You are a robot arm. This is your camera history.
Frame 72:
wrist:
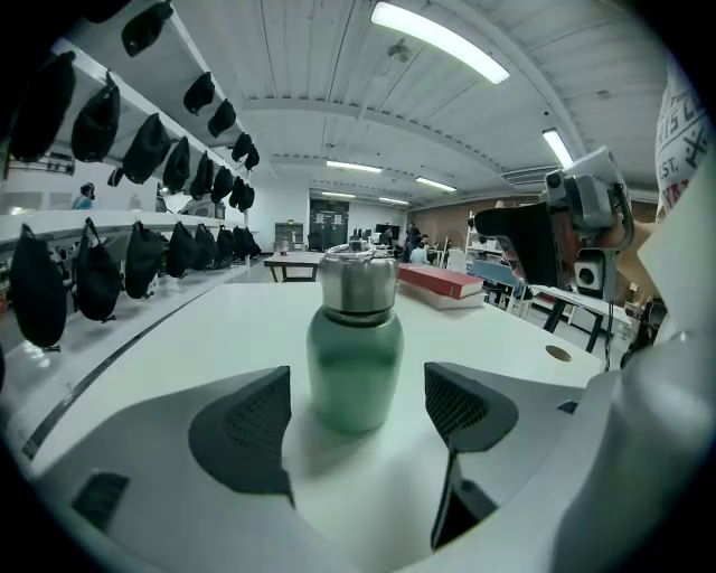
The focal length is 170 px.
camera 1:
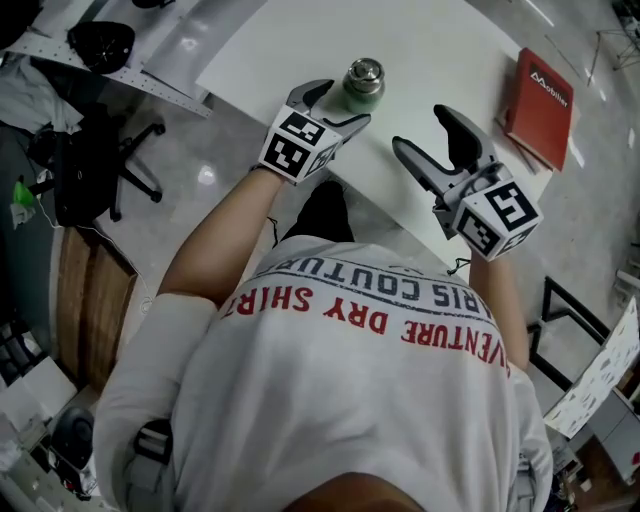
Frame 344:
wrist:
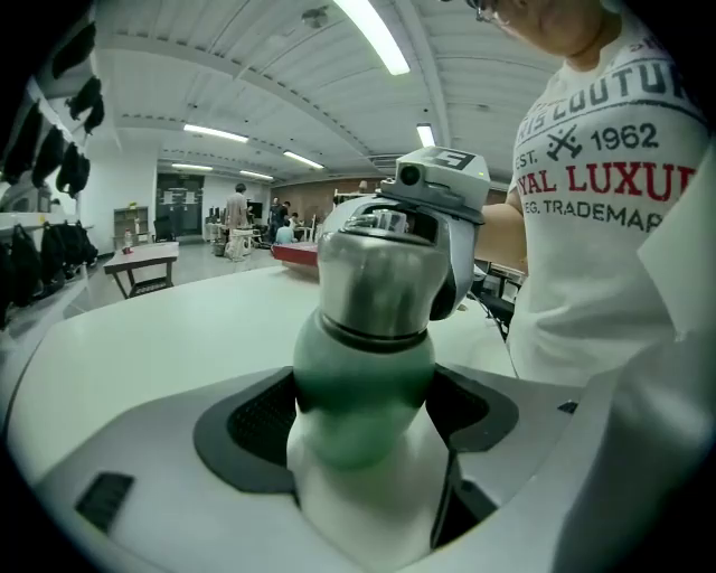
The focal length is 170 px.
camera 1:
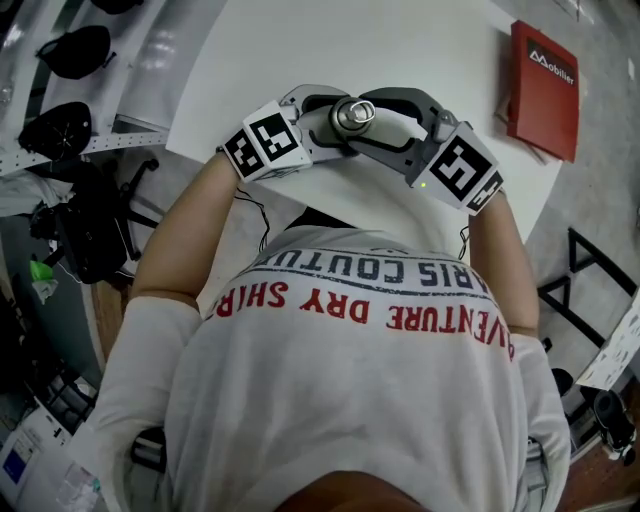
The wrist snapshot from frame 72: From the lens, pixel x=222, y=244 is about 92.8 centimetres away.
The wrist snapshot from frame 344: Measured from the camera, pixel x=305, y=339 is 8.4 centimetres away.
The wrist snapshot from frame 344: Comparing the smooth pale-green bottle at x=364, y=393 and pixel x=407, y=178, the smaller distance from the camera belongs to the smooth pale-green bottle at x=364, y=393.
